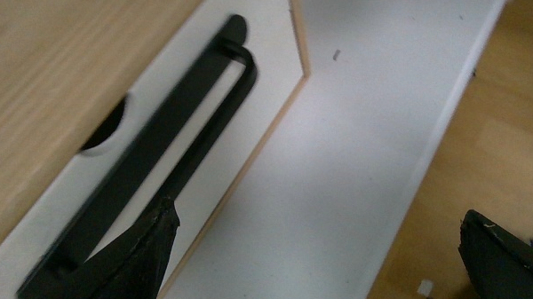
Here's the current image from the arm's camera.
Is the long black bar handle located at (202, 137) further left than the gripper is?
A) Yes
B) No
A) Yes
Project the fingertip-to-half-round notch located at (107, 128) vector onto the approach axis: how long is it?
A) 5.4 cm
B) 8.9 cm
B) 8.9 cm
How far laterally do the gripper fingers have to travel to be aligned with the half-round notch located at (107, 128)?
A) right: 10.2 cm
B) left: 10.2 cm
B) left: 10.2 cm
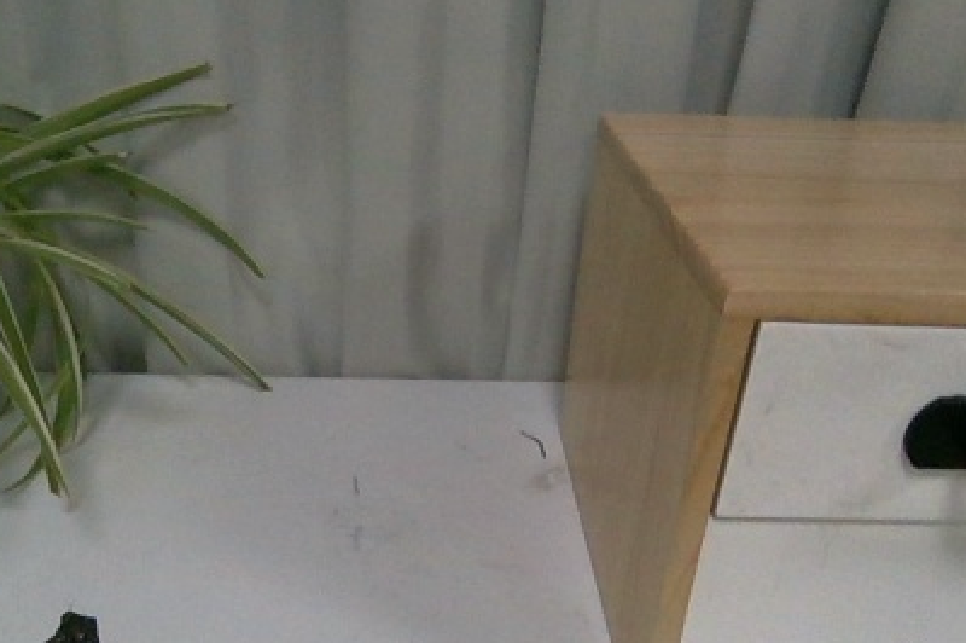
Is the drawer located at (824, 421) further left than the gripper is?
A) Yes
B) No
B) No
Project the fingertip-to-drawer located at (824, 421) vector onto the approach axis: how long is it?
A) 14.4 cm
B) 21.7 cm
B) 21.7 cm
